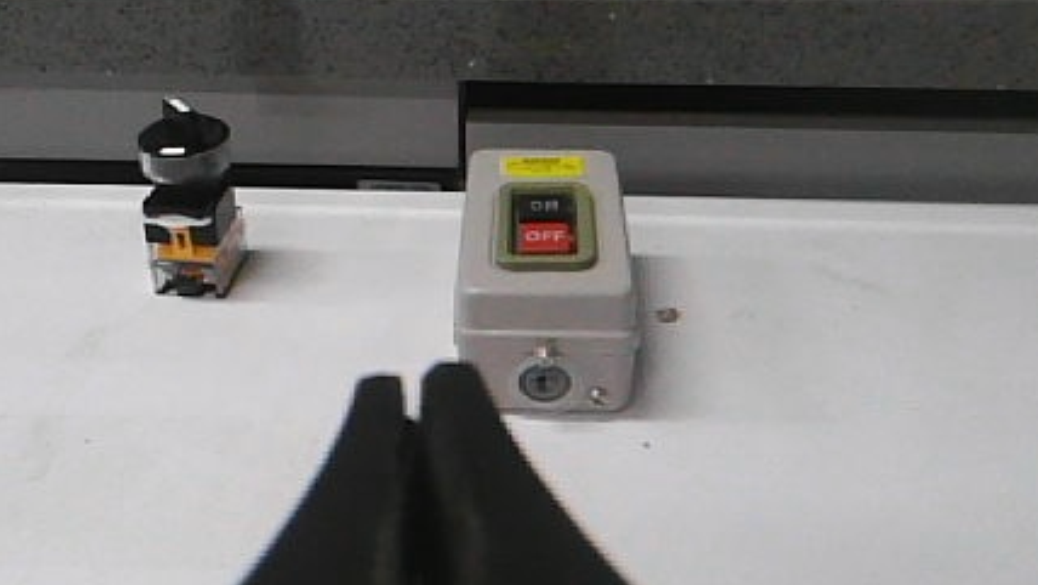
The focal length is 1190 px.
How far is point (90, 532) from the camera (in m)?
0.36
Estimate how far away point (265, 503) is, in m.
0.37
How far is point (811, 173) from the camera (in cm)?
51.9
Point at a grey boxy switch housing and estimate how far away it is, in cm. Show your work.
Pixel: (546, 314)
Endpoints: (457, 281), (634, 281)
Span in pixels = 634 - 457 = 177 px
Actual span ≈ 5.6 cm
Distance = focal length * actual span / span in pixels = 1190 * 5.6 / 177 = 37.6 cm
